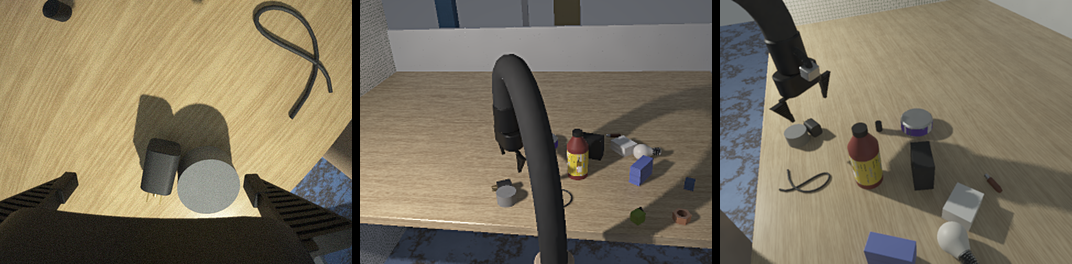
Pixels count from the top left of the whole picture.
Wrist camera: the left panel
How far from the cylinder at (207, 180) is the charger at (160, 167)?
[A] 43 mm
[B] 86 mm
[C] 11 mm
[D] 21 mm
[A] 43 mm

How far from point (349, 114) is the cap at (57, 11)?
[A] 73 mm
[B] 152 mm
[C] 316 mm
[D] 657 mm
[C] 316 mm

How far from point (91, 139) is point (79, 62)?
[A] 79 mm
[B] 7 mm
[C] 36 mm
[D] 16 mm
[A] 79 mm

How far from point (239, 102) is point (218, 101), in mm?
20 mm

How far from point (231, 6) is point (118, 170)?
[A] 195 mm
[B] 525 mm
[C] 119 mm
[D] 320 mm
[A] 195 mm

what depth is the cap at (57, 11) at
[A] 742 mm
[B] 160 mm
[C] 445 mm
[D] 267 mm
[B] 160 mm

